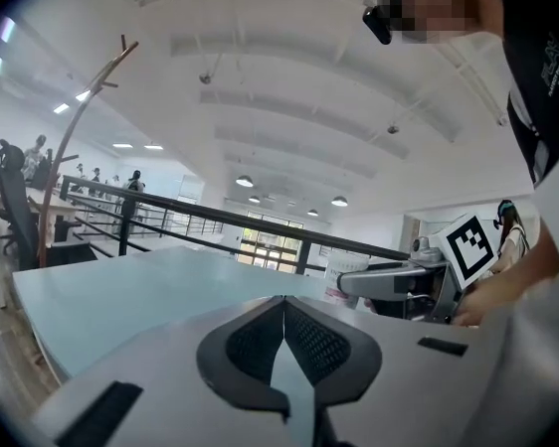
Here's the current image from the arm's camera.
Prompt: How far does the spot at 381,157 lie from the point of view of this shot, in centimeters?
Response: 353.4 cm

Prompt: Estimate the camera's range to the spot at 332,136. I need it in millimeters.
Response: 3443 mm

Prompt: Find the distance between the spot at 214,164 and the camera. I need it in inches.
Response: 201.6 in

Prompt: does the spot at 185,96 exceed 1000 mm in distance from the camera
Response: yes

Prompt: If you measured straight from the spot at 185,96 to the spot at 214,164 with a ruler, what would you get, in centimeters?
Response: 273.8 cm

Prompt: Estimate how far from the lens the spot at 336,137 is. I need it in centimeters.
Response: 344.2 cm

